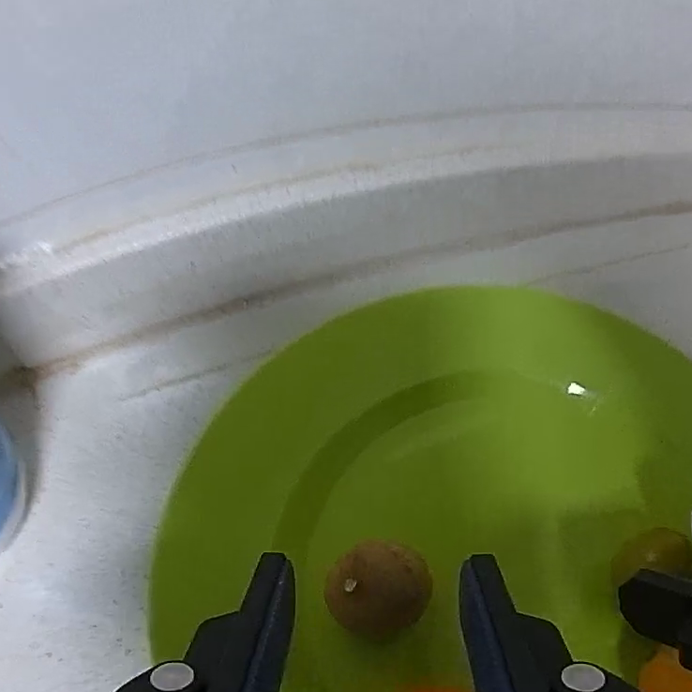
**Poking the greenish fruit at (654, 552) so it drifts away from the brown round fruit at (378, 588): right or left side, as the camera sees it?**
left

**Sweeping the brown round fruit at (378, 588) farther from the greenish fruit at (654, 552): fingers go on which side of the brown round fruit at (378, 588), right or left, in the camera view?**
right

